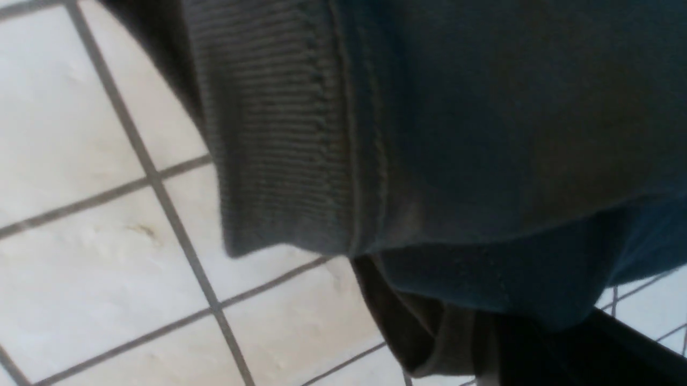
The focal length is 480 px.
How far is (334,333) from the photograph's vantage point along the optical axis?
14.9cm

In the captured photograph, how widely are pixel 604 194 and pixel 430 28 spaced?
0.132ft

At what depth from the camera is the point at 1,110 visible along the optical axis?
9.4cm

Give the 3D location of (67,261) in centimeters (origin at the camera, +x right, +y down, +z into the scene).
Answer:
(-6.3, 1.4, 11.1)

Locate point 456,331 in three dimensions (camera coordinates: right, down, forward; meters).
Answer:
(0.023, 0.027, 0.100)

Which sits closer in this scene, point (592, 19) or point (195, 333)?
point (592, 19)

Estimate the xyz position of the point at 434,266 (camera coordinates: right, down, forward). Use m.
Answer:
(0.016, 0.013, 0.090)

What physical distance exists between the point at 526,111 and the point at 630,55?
20mm

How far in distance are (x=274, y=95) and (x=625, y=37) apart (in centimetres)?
5.7

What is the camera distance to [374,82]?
0.07 metres

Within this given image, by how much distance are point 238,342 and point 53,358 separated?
0.04 metres

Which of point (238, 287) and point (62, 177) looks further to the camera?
point (238, 287)

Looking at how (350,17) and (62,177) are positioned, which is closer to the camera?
(350,17)

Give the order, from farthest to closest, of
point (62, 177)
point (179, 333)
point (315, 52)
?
1. point (179, 333)
2. point (62, 177)
3. point (315, 52)

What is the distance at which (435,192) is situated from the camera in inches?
2.86

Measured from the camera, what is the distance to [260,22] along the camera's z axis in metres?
0.07

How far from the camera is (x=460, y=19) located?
72 mm

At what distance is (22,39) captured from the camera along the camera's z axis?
0.302 ft

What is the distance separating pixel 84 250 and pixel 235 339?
4.7 centimetres

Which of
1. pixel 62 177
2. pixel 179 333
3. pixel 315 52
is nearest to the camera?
pixel 315 52

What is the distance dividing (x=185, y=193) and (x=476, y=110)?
72 mm

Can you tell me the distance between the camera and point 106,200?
0.356ft

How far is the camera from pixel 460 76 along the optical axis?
0.07 metres
